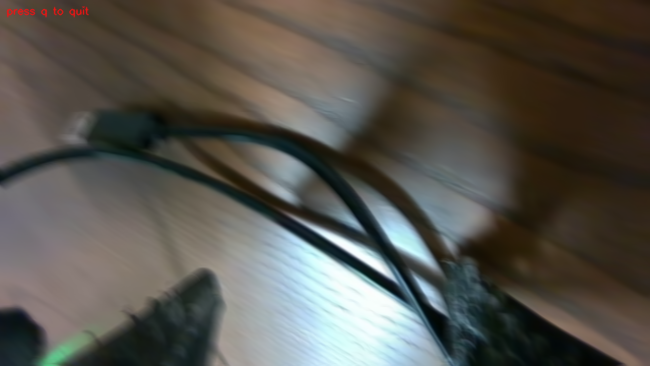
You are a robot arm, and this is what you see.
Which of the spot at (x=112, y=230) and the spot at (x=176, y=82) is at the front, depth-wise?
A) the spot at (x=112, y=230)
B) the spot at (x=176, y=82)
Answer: B)
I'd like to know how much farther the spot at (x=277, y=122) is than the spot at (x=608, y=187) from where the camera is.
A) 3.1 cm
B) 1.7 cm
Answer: A)
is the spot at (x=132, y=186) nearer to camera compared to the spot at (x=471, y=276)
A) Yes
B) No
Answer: B)
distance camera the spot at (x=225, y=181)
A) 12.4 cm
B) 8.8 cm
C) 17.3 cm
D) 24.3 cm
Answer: A)
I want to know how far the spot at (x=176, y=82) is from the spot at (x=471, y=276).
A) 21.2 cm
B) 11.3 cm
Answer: B)
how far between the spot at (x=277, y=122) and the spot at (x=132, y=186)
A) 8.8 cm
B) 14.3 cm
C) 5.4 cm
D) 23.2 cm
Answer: A)
